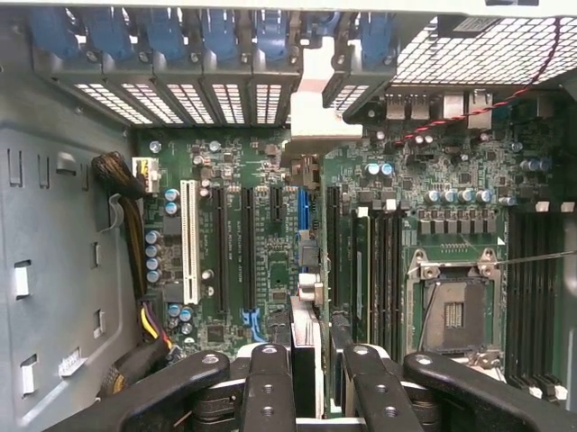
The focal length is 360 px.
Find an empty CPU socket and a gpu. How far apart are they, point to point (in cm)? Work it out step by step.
Empty CPU socket: pixel (452, 314), depth ≈ 27.2 cm
Gpu: pixel (306, 310), depth ≈ 15.0 cm
Difference across the image ≈ 12.4 cm
Depth difference = 27.2 - 15.0 = 12.2 cm
Straight-line distance = √(difference across the image² + depth difference²) = √(12.4² + 12.2²) = 17.4 cm
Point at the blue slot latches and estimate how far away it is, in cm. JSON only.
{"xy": [220, 36], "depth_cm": 13.3}
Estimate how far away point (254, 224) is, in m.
0.257
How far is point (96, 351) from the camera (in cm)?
19.4
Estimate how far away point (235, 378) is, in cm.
9.9
